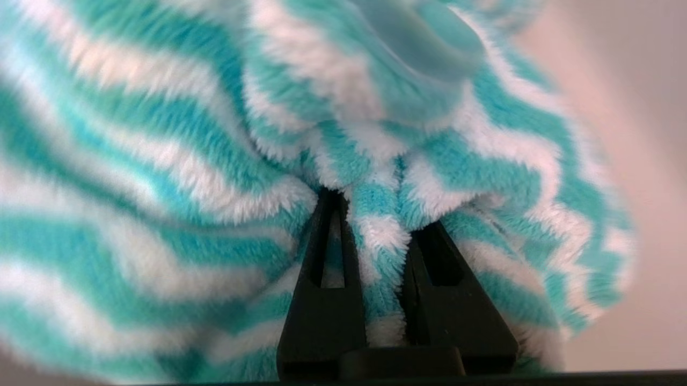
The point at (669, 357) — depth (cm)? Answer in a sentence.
The camera is separated from the point at (669, 357) by 14.2 centimeters.
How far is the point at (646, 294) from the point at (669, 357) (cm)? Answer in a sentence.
From the point at (646, 294) to the point at (669, 357) it is 2.8 centimeters.
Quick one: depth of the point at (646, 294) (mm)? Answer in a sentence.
Measured from the camera, the point at (646, 294) is 142 millimeters away.
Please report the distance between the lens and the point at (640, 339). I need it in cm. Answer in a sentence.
From the lens, the point at (640, 339) is about 14.1 centimeters away.
